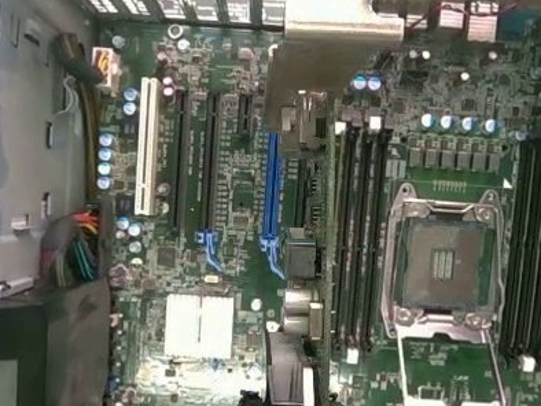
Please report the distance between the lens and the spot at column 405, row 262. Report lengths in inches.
The range from the camera to the spot at column 405, row 262 is 14.0 inches.
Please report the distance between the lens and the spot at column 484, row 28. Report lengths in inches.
The range from the camera to the spot at column 484, row 28 is 12.9 inches.
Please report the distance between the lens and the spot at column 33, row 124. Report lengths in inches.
The range from the camera to the spot at column 33, row 124 is 10.9 inches.
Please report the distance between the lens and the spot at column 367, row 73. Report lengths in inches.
The range from the camera to the spot at column 367, row 73 is 14.0 inches.
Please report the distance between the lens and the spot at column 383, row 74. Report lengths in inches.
The range from the camera to the spot at column 383, row 74 is 14.0 inches.
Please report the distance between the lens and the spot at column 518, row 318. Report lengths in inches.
The range from the camera to the spot at column 518, row 318 is 14.0 inches.
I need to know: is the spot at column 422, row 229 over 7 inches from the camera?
Yep
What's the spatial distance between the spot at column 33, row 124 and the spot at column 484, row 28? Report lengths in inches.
The Euclidean distance from the spot at column 33, row 124 to the spot at column 484, row 28 measures 10.2 inches.
